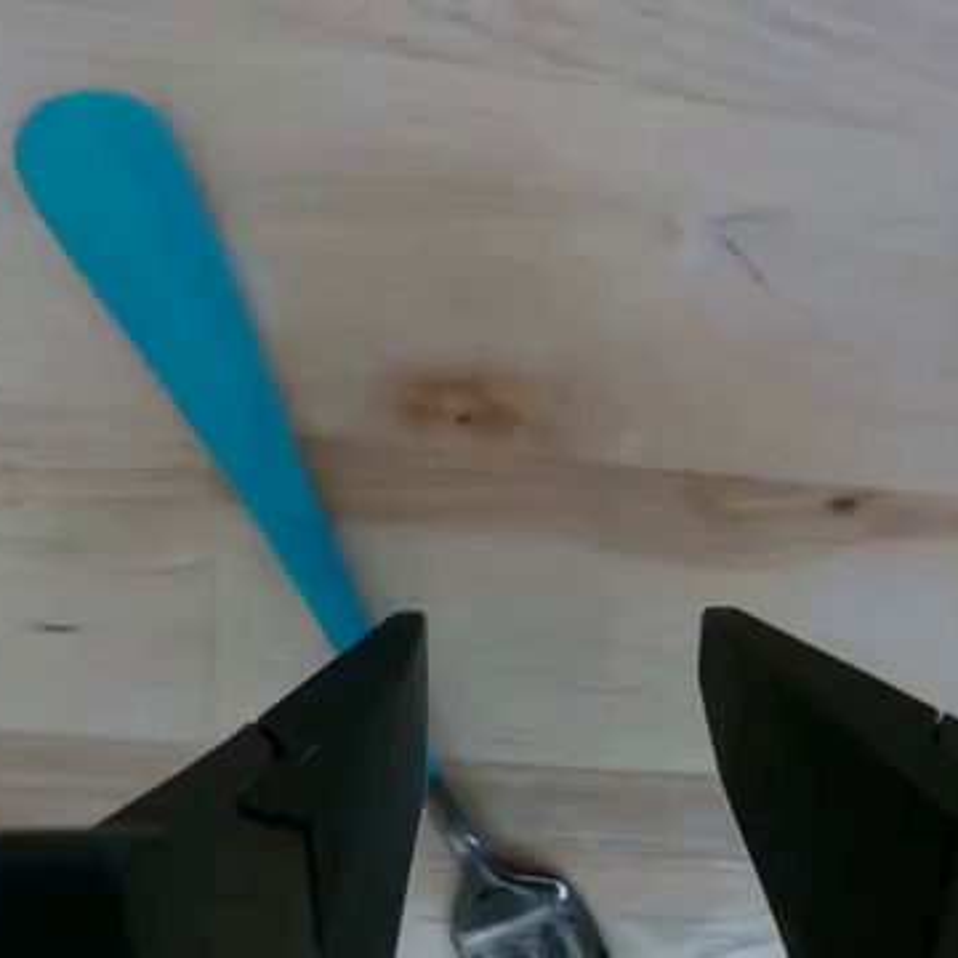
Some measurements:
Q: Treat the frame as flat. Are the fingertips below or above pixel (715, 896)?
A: above
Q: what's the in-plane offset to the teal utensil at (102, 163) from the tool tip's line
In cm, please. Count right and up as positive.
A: (-5.7, +5.7)
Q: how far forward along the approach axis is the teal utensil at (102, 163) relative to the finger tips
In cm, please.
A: 1.8
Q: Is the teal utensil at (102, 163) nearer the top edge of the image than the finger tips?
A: yes
